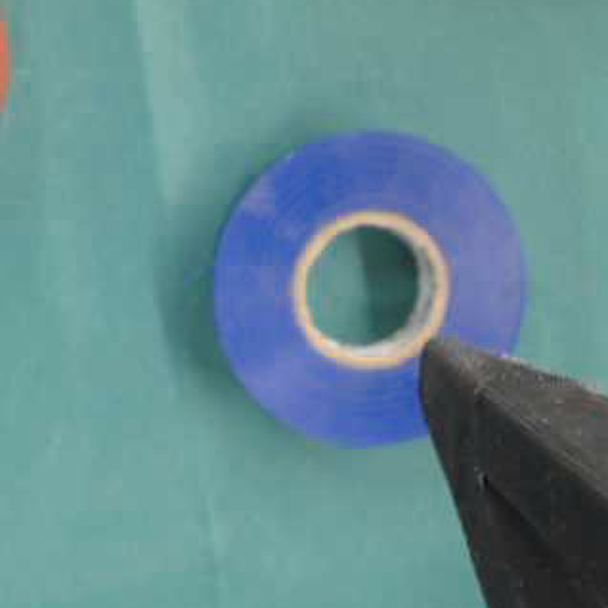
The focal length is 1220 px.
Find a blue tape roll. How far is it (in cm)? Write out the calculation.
Location: (348, 394)
Endpoints: (252, 394), (476, 175)
Size in the image = sqrt((476 - 252)**2 + (394 - 175)**2) = 313 px
True size ~ 7.3 cm
Depth = focal length * true size / size in the image = 1220 * 7.3 / 313 = 28.5 cm
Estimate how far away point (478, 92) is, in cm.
30.0
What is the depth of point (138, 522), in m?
0.307
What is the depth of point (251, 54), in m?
0.296
